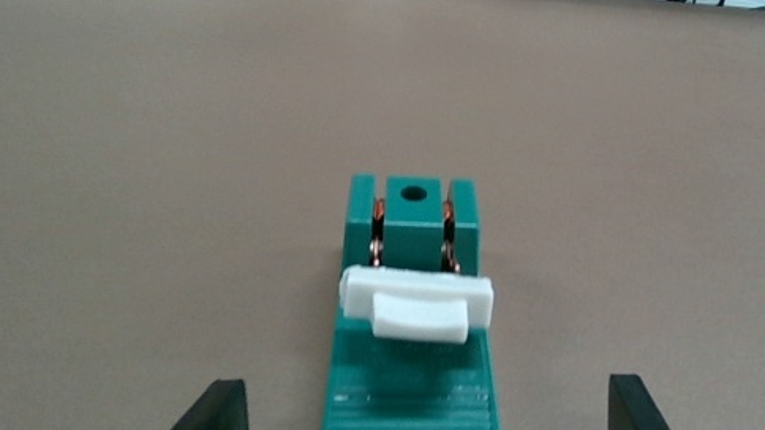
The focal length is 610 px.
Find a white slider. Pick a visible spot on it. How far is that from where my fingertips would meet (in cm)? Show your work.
Where the fingertips would meet: at (431, 390), depth ≈ 16.4 cm
White slider: at (413, 305), depth ≈ 14.6 cm
Ahead = object depth − fingertip depth = 14.6 − 16.4 = -1.8 cm
Right of the fingertips ≈ -0.3 cm
Down from the fingertips ≈ -2.7 cm
Distance = √(ahead² + right² + down²) = √((-1.8)² + (-0.3)² + (-2.7)²) = 3.3 cm
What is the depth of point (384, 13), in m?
0.469
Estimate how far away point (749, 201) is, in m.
0.303
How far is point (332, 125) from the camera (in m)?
0.317
